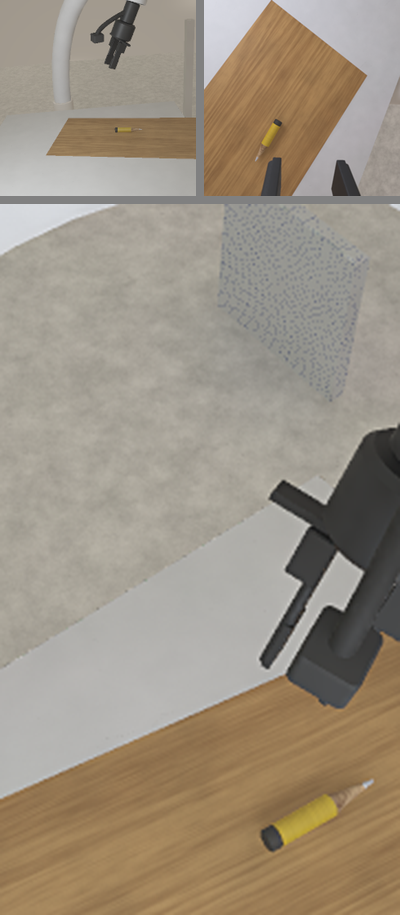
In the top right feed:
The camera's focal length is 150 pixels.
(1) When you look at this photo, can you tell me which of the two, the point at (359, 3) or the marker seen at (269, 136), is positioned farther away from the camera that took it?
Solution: the point at (359, 3)
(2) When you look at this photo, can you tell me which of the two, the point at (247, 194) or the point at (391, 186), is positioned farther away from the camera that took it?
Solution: the point at (391, 186)
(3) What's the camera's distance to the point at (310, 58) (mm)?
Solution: 338 mm
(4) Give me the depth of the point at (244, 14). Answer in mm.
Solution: 309 mm
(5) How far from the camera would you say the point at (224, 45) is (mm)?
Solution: 301 mm
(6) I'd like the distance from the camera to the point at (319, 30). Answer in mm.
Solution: 344 mm
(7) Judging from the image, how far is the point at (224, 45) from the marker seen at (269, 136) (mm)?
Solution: 205 mm
